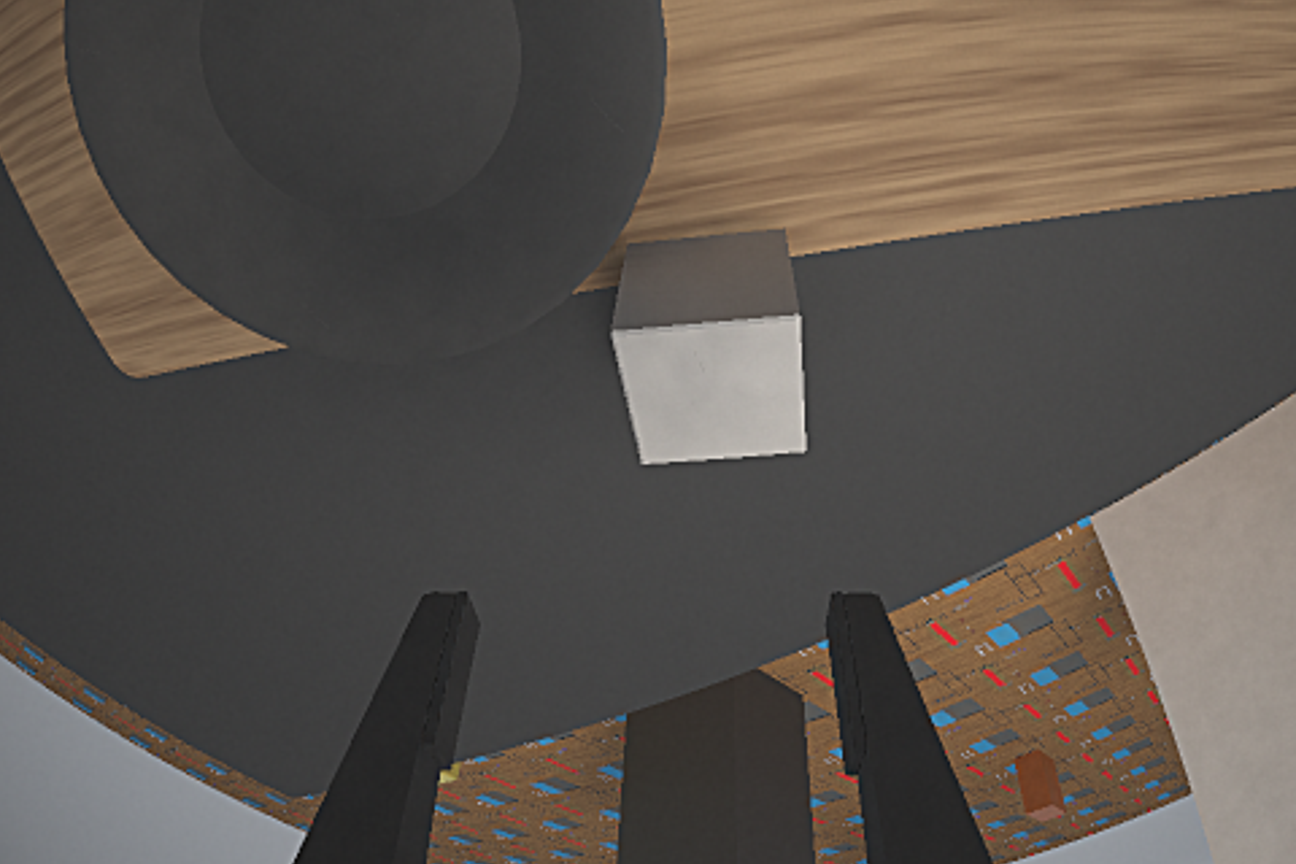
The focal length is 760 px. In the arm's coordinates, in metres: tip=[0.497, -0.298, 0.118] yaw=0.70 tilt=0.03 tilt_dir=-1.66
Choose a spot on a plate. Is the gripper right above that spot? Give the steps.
Plate: at (365, 41)
Spot straight below the gripper: (665, 375)
Gap right in the image ≈ -0.073 m
Gap up in the image ≈ 0.072 m
Image right, in the arm's axes = (cos(yaw), sin(yaw)) = (cos(0.70), sin(0.70)) = (0.765, 0.644)
Image up, in the arm's axes = (-sin(yaw), cos(yaw)) = (-0.644, 0.765)
Move = gap right * image right + gap up * image up = -0.073 * (0.765, 0.644) + 0.072 * (-0.644, 0.765) = (-0.102, 0.008) m
New position = tip + move = (0.497, -0.298) + (-0.102, 0.008) = (0.395, -0.290) m
Distance to move = sqrt((-0.102)^2 + 0.008^2) = 0.102 m
Lined up (within 0.02 m)? 0.102 >= 0.02, so no
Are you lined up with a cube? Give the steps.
Cube: at (711, 346)
Spot straight below the gripper: (665, 375)
Gap right in the image ≈ 0.011 m
Gap up in the image ≈ 0.008 m
Image right, in the arm's axes = (cos(yaw), sin(yaw)) = (cos(0.70), sin(0.70)) = (0.765, 0.644)
Image up, in the arm's axes = (-sin(yaw), cos(yaw)) = (-0.644, 0.765)
Move = gap right * image right + gap up * image up = 0.011 * (0.765, 0.644) + 0.008 * (-0.644, 0.765) = (0.003, 0.013) m
New position = tip + move = (0.497, -0.298) + (0.003, 0.013) = (0.500, -0.285) m
Distance to move = sqrt(0.003^2 + 0.013^2) = 0.013 m
Lined up (within 0.02 m)? 0.013 < 0.02, so yes
